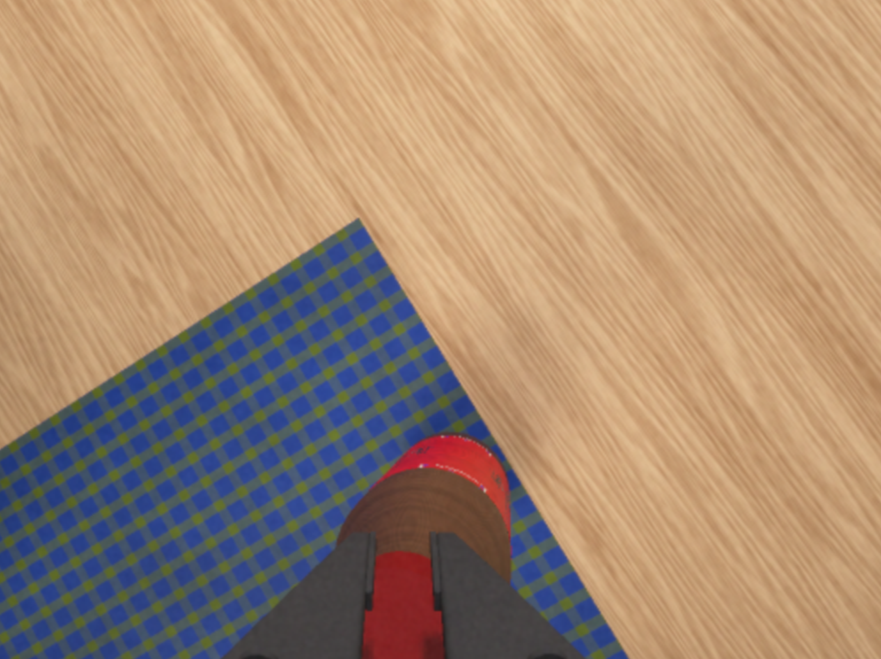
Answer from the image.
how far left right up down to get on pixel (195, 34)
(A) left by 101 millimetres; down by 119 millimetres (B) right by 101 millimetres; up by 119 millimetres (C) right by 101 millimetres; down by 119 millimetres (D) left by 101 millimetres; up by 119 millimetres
(D) left by 101 millimetres; up by 119 millimetres
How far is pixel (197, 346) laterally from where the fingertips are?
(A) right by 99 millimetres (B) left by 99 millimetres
(B) left by 99 millimetres
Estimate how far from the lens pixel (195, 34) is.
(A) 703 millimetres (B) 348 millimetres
(B) 348 millimetres
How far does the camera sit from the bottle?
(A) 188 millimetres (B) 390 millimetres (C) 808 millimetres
(A) 188 millimetres
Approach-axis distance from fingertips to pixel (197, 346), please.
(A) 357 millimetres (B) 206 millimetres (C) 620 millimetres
(B) 206 millimetres
